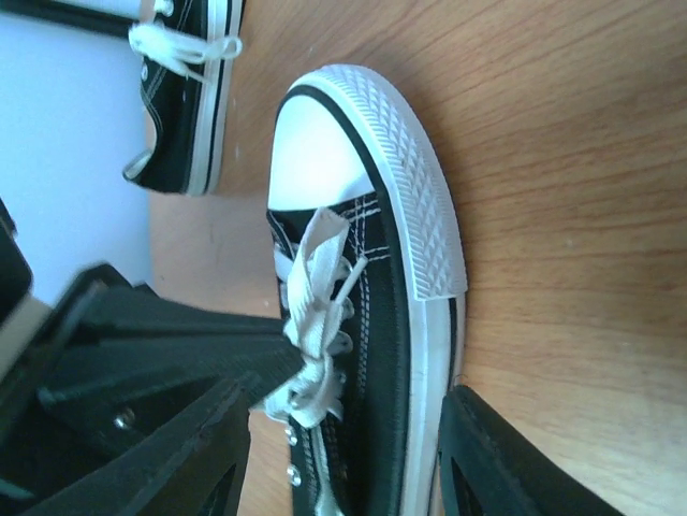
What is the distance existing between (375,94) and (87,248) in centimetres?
67.9

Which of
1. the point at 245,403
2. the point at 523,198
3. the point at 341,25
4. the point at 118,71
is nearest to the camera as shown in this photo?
the point at 245,403

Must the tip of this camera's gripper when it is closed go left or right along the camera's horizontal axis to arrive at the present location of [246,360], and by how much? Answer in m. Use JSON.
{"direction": "left", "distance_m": 0.033}

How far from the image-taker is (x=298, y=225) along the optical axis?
16.4 centimetres

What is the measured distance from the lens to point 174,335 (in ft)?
0.488

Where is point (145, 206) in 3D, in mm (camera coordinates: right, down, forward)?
(-343, -87, 722)

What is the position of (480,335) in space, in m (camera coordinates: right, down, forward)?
(0.046, 0.026, 0.141)

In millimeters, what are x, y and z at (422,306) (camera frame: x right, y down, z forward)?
(25, 16, 134)

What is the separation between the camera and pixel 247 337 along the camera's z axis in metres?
0.146

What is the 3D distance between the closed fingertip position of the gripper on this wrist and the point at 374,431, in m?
0.059

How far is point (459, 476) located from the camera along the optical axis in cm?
8.4

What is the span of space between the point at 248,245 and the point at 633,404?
0.847 ft

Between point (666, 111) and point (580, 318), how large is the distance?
0.176 feet

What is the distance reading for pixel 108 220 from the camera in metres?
0.692

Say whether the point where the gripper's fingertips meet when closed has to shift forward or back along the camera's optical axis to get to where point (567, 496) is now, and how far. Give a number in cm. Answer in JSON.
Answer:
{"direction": "back", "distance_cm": 4.3}

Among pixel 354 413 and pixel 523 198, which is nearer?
pixel 523 198

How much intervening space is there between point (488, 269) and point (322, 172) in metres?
0.066

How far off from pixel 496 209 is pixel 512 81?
39 mm

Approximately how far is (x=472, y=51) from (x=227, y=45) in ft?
0.679

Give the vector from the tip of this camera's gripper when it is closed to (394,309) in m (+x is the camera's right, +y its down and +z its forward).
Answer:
(0.015, -0.017, 0.041)

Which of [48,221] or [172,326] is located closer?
[172,326]

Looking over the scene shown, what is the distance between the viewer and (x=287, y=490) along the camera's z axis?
0.275 metres

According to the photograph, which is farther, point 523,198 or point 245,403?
point 523,198

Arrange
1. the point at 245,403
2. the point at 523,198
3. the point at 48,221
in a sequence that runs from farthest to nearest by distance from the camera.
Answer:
the point at 48,221, the point at 523,198, the point at 245,403

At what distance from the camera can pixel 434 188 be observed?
13.6 centimetres

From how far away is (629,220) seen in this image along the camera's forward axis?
0.333 feet

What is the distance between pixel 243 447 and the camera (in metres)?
0.092
